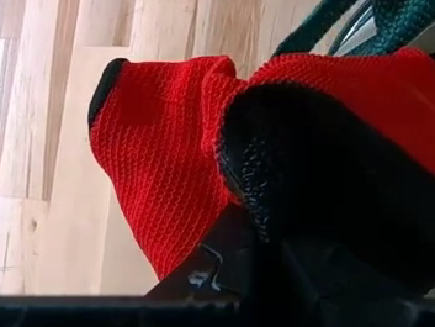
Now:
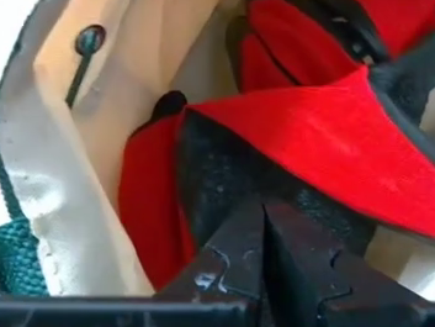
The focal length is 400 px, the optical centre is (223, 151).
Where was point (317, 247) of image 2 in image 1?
on the gripper
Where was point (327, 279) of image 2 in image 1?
on the gripper
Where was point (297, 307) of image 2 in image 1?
on the gripper
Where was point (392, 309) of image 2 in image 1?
on the gripper
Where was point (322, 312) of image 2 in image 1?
on the gripper
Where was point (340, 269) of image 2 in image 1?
on the gripper
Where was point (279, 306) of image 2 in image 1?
on the gripper
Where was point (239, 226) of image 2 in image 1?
on the gripper
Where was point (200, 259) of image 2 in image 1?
on the gripper
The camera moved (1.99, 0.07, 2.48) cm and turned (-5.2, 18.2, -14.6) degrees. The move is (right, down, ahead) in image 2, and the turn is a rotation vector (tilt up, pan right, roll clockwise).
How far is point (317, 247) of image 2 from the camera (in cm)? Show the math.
Same point in image 1: it moves with the camera, so can't triangulate
Depth by eye ≈ 7.4 cm
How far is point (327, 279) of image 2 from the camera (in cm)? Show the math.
Same point in image 1: it moves with the camera, so can't triangulate
Depth by eye ≈ 6.3 cm
